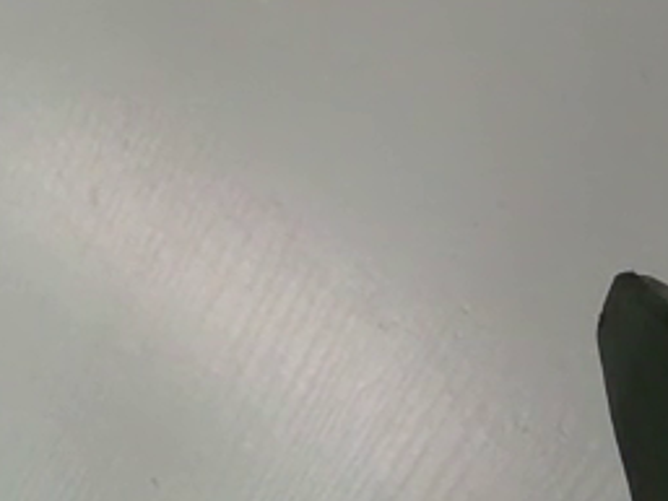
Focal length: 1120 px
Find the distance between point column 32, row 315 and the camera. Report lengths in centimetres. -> 34.9 centimetres.
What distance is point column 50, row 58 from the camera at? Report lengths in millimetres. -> 324 millimetres.
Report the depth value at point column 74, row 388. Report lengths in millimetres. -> 347 millimetres.
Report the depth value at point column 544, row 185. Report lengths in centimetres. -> 27.1 centimetres.
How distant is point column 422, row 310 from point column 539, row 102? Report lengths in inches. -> 2.4 inches.
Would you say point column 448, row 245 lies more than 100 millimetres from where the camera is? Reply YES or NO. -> YES.
